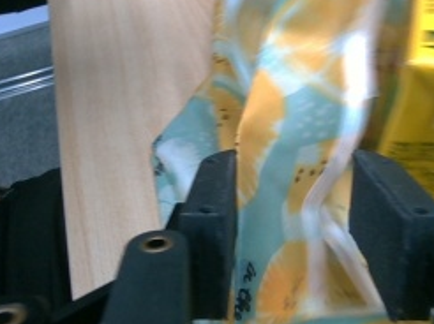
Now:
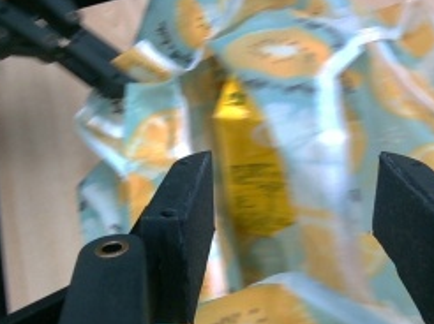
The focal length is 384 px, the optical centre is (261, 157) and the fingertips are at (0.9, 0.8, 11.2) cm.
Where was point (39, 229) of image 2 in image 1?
[106, 193]
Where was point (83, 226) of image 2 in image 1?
[159, 194]
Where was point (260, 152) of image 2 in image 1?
out of view
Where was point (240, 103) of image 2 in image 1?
out of view
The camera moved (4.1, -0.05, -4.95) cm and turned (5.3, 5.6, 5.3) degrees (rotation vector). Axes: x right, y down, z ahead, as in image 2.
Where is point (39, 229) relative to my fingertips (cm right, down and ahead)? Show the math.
Same point in image 1: (106, 193)
Lens distortion: small
With the camera's turn undone = (106, 193) rotated by (-5.3, -5.6, -5.3) degrees = (64, 249)
Parallax in x = 64 - 39 = 25 px
Pixels from centre = 64 - 261 = -197 px
Depth = (focal length · move right - pixels from centre · move ahead) / parallax = (384 · 4.1 - (-197) · (-4.95)) / 25 = (1574.4 - 975.15) / 25 = 599.25 / 25 = 24.0 cm
Right of the camera = (x - centre x) · depth / focal length = (39 - 261) · 24.0 / 384 = -13.9 cm
Down from the camera = (y - centre y) · depth / focal length = (229 - 157) · 24.0 / 384 = 4.5 cm
From the fingertips = (right, down, depth) - fingertips = (-13.9, 4.5, 24.0) - (0.9, 0.8, 11.2) = (-14.8, 3.7, 12.8) cm
Would the fingertips close on that exact spot? no
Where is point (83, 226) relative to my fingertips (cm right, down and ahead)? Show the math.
Same point in image 1: (159, 194)
Lens distortion: small
With the camera's turn undone = (159, 194) rotated by (-5.3, -5.6, -5.3) degrees = (122, 244)
Parallax in x = 122 - 83 = 39 px
Pixels from centre = 122 - 261 = -139 px
Depth = (focal length · move right - pixels from centre · move ahead) / parallax = (384 · 4.1 - (-139) · (-4.95)) / 39 = (1574.4 - 688.05) / 39 = 886.35 / 39 = 22.7 cm
Right of the camera = (x - centre x) · depth / focal length = (83 - 261) · 22.7 / 384 = -10.5 cm
Down from the camera = (y - centre y) · depth / focal length = (226 - 157) · 22.7 / 384 = 4.1 cm
From the fingertips = (right, down, depth) - fingertips = (-10.5, 4.1, 22.7) - (0.9, 0.8, 11.2) = (-11.4, 3.3, 11.5) cm
Would the fingertips close on that exact spot? no
